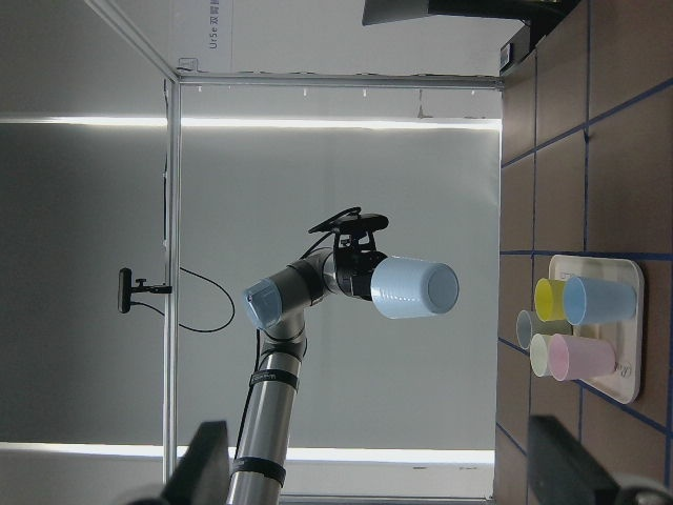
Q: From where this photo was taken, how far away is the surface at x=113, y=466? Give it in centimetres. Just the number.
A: 258
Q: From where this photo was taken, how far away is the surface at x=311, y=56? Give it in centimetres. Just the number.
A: 257
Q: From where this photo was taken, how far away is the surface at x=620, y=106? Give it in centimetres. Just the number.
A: 78
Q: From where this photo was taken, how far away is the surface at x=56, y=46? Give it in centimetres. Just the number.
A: 257
